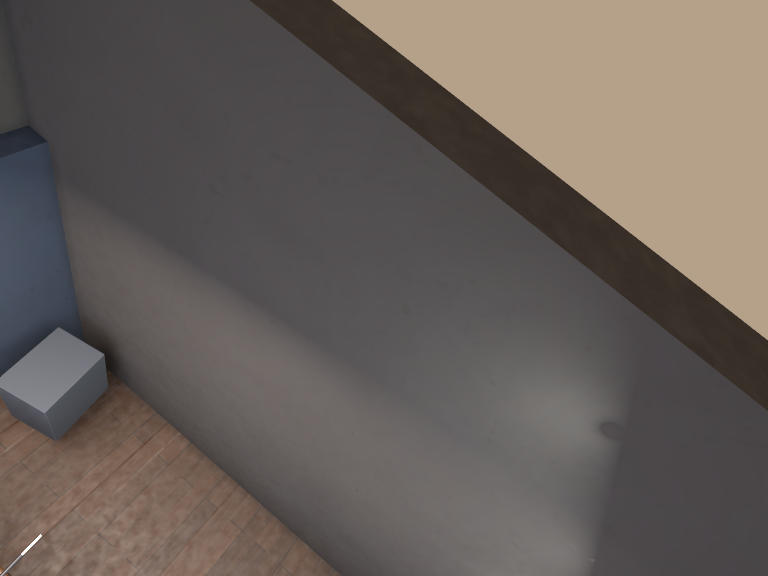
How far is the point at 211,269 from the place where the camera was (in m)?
1.35

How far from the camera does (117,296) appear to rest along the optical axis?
1.84 m

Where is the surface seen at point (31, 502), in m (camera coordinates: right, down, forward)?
(-1.520, 0.925, 2.052)

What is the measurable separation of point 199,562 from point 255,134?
2053 mm

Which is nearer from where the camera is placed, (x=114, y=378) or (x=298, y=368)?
(x=298, y=368)

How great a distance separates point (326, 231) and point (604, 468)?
0.76m

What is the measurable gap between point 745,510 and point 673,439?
18.5 centimetres

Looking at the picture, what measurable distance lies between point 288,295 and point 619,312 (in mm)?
777

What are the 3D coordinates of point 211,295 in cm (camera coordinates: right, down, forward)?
(-52.2, 2.3, 144.1)

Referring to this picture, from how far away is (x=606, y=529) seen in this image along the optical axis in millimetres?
1089

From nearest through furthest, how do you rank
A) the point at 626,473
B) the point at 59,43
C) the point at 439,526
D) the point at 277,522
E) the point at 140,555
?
1. the point at 626,473
2. the point at 59,43
3. the point at 439,526
4. the point at 140,555
5. the point at 277,522

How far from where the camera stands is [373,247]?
3.184ft

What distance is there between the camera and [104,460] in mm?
2240

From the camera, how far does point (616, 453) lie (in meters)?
0.94

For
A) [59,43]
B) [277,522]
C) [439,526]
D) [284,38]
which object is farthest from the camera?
[277,522]

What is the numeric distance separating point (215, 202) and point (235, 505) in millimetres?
1776

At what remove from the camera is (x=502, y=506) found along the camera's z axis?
4.133ft

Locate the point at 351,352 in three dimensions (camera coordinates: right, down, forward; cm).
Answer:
(-8.4, 16.6, 122.3)

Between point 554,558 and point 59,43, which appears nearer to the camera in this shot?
point 59,43

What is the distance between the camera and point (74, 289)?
204.5 cm

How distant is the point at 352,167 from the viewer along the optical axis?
88.3 cm

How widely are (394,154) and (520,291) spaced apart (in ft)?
1.07

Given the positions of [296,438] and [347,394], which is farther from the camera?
[296,438]
